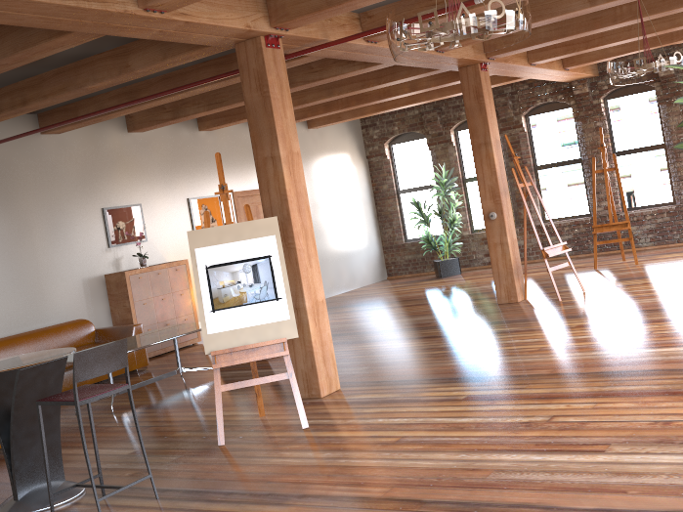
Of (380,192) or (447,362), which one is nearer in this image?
(447,362)

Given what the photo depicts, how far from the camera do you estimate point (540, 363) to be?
23.5 ft

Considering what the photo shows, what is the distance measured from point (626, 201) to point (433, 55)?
1076 cm

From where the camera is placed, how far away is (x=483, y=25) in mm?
4393

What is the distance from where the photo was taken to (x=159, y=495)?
5376mm

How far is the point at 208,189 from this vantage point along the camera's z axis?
13575 millimetres

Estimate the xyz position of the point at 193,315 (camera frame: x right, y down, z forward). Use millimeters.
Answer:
(-2097, 835, 12461)

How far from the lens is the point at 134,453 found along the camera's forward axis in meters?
6.56

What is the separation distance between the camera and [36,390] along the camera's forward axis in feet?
18.4

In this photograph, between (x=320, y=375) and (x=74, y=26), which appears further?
(x=320, y=375)

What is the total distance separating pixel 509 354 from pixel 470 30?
160 inches

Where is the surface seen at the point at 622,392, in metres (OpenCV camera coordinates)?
(1.90, 0.92, 5.83)

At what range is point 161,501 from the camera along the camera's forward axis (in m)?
5.25

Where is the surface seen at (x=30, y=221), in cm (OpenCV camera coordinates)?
(-385, -44, 1087)

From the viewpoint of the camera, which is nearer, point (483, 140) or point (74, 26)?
point (74, 26)

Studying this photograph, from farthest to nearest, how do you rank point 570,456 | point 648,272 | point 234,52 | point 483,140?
1. point 648,272
2. point 483,140
3. point 234,52
4. point 570,456

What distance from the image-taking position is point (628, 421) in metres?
5.16

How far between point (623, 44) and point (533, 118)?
3223 millimetres

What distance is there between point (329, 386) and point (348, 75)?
173 inches

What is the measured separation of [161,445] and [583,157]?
10.7 meters

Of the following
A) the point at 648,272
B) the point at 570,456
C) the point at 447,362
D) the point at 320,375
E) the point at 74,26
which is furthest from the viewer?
the point at 648,272

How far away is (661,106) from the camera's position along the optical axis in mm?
14314

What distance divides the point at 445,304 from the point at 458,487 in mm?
7565
